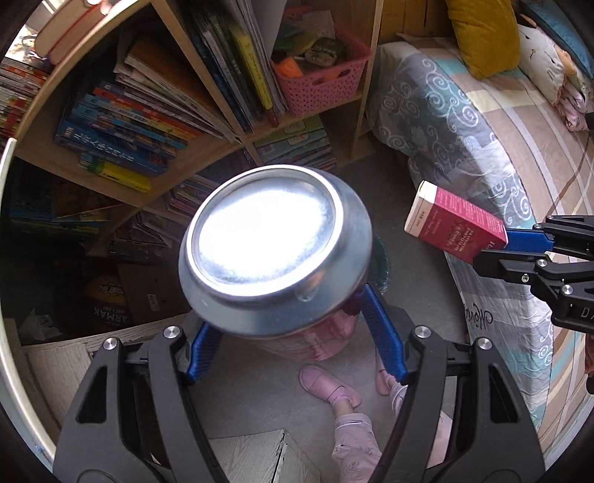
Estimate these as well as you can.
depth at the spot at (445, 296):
69.4 cm.
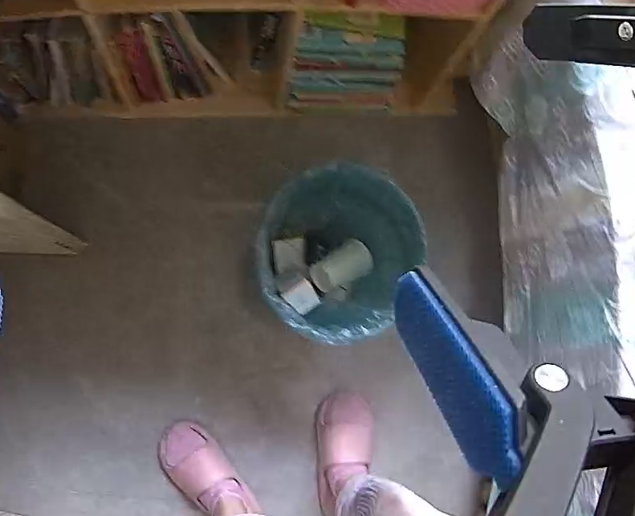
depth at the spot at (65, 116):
87.7 cm.
